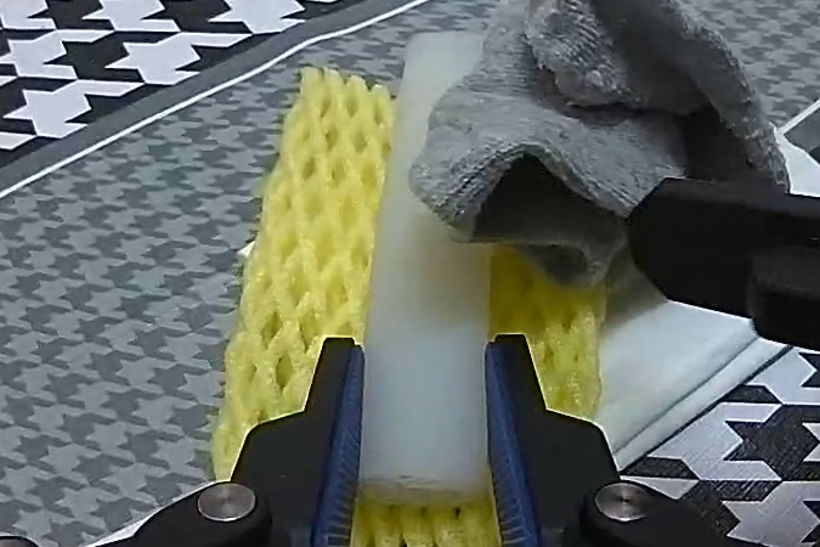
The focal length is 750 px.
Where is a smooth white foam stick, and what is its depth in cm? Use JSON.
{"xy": [425, 446], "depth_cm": 10.9}
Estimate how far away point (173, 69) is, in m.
0.211
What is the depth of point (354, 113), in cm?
16.1
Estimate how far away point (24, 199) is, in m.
0.179
